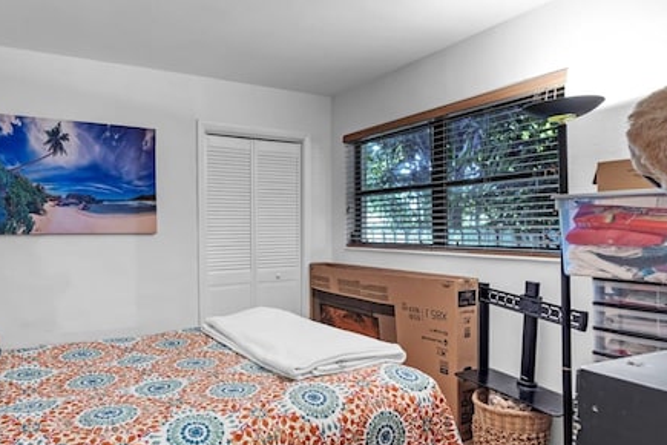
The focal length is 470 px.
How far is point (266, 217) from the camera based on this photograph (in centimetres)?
400

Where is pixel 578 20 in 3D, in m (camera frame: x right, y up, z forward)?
(1.21, 1.02, 2.56)

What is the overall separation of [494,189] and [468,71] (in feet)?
2.50

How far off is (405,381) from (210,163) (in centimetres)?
245

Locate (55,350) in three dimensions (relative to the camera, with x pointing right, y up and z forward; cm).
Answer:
(-140, -65, 221)

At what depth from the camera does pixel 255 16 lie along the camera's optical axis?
260 centimetres

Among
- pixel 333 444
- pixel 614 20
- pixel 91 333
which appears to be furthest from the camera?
pixel 91 333

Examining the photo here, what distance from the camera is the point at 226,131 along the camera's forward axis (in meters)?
3.75

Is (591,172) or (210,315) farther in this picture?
(210,315)

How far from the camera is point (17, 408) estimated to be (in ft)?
4.75

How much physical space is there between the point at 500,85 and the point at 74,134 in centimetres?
273

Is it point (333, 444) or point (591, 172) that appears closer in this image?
point (333, 444)

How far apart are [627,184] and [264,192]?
2577 mm

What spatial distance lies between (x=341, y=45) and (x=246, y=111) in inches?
43.1

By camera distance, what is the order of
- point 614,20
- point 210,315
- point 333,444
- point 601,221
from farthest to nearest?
point 210,315 → point 614,20 → point 601,221 → point 333,444

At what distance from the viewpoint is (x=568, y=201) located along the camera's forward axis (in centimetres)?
208

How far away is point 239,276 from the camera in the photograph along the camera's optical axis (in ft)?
12.6

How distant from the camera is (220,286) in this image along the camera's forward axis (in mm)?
3733

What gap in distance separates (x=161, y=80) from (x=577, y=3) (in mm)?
2650

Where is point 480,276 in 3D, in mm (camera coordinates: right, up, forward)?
(887, -337, 3038)

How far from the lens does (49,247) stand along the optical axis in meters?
2.94

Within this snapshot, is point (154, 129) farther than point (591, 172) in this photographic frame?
Yes

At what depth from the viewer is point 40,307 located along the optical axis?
2890mm
